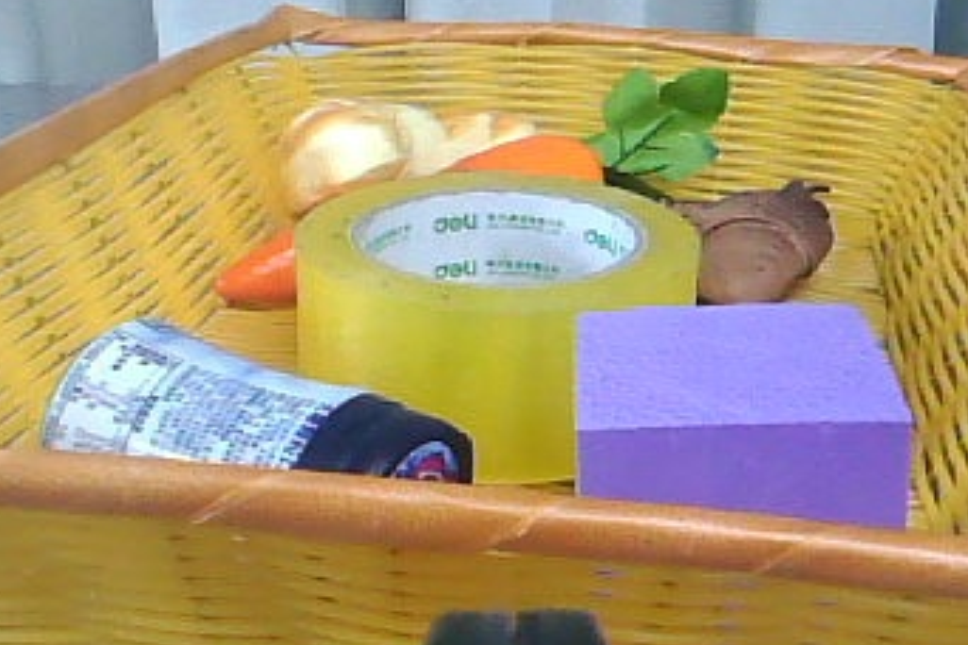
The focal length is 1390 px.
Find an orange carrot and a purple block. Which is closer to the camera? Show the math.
Orange carrot: pixel (258, 281), depth ≈ 44.0 cm
Purple block: pixel (742, 405), depth ≈ 26.1 cm
Depths: 26.1 < 44.0
Closer to the camera: purple block
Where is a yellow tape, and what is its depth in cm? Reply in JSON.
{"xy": [448, 292], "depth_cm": 33.7}
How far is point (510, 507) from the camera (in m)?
0.215
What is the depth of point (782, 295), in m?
0.442
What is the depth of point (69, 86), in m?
0.734
